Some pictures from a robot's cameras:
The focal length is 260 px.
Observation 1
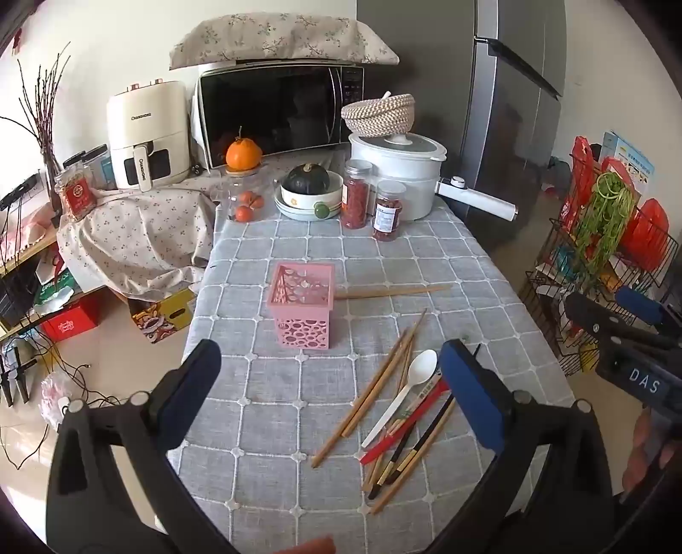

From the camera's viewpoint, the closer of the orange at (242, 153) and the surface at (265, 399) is the surface at (265, 399).
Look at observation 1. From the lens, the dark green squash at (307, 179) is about 56.1 cm away.
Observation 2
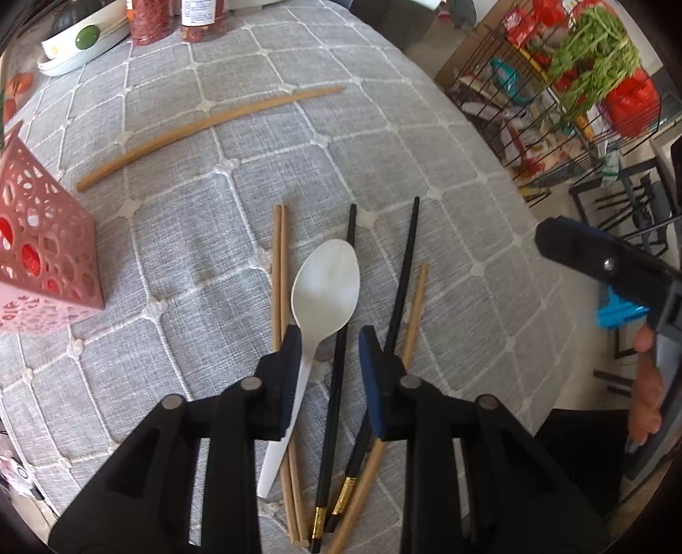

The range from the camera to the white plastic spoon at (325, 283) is 14.1 cm.
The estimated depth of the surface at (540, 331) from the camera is 18.5 cm.
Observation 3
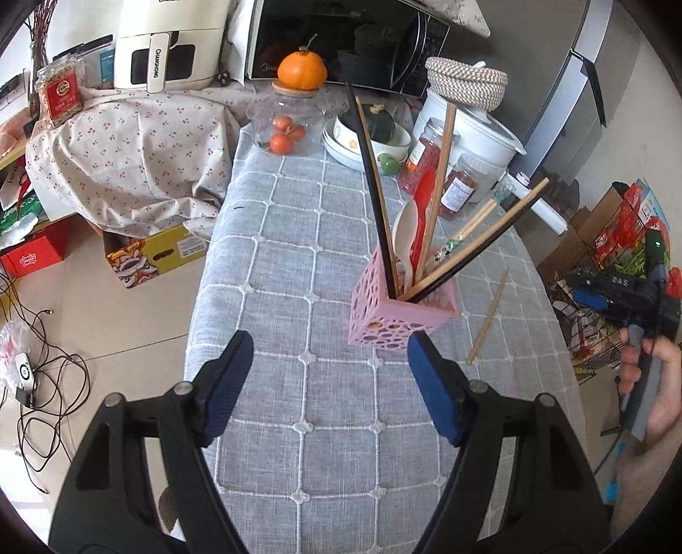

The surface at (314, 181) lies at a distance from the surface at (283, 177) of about 5.1 cm.
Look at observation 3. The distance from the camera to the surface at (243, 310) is 26.0 cm.
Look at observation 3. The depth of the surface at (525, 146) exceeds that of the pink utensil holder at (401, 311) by 28.9 cm.
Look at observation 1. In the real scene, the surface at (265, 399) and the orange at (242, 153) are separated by 46.3 cm, point to point.
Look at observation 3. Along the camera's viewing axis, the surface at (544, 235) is 122.2 cm out.
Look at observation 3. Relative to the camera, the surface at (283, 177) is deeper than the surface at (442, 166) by 25.3 cm.
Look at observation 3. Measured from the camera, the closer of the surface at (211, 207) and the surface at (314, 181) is the surface at (314, 181).
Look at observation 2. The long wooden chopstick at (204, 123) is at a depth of 15.8 cm.
